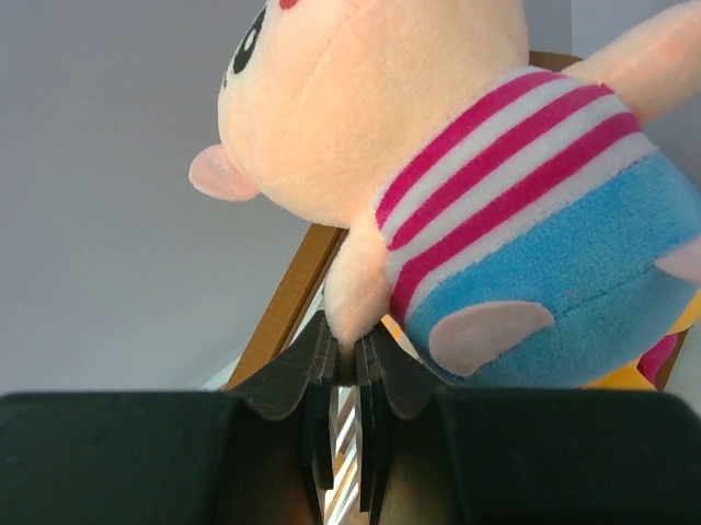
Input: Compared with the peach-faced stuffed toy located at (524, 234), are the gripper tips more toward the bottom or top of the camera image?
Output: bottom
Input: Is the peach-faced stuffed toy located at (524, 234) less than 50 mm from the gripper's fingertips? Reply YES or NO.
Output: NO
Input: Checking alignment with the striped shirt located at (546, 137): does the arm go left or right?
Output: right
